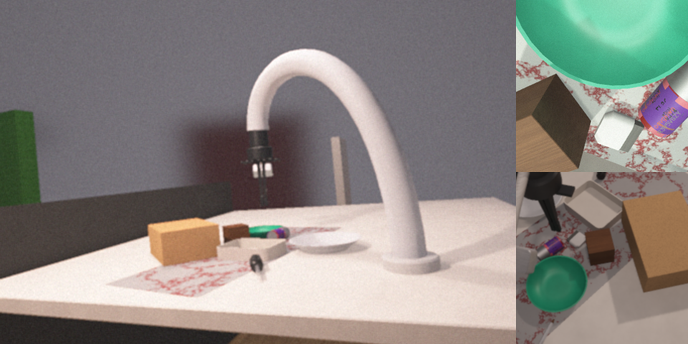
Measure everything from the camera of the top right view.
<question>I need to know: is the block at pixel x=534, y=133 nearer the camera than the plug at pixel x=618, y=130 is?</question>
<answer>yes</answer>
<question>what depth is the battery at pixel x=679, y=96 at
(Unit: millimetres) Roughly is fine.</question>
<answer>168 millimeters</answer>
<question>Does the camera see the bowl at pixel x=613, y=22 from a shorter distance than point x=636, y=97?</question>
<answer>yes</answer>
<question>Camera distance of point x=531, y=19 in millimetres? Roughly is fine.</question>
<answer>167 millimeters</answer>
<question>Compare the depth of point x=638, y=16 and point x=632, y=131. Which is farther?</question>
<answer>point x=632, y=131</answer>
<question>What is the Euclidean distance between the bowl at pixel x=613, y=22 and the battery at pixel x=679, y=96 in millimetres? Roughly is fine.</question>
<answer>69 millimeters</answer>
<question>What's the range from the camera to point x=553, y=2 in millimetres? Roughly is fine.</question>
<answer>171 millimeters</answer>
